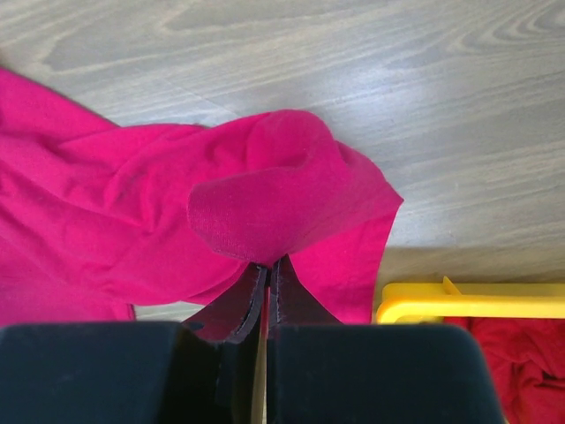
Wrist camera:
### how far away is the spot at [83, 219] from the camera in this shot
approximately 11.7 in

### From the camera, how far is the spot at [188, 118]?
approximately 11.2 in

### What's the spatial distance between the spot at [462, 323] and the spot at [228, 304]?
approximately 10.6 in

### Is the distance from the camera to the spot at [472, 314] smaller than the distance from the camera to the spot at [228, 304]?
no

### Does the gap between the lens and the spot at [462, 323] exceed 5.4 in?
yes

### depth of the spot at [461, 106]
approximately 10.6 in

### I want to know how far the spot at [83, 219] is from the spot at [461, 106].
approximately 12.7 in

